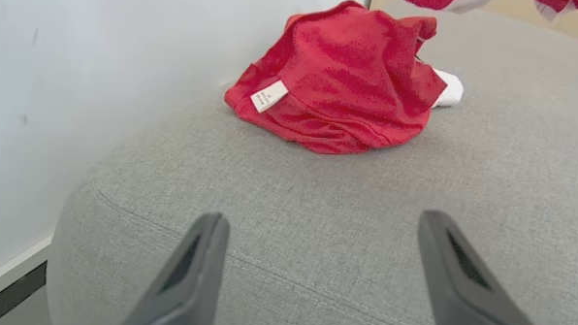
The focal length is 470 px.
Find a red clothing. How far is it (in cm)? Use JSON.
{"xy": [365, 88], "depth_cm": 39.4}
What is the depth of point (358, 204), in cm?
36.8
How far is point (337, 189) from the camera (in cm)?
37.7
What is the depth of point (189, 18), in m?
0.794
